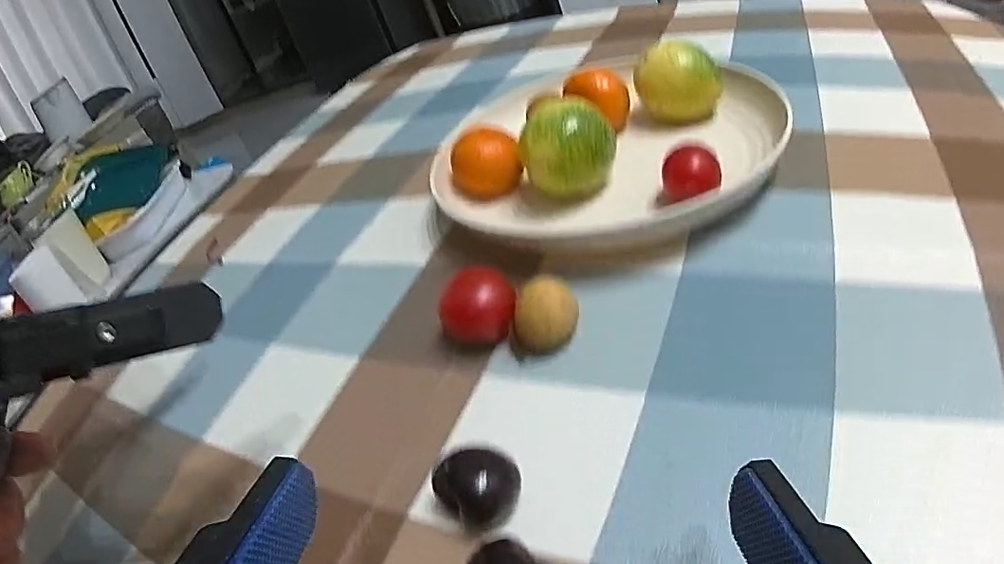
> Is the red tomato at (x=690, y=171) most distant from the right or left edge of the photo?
left
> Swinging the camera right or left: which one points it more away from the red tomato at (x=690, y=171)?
left
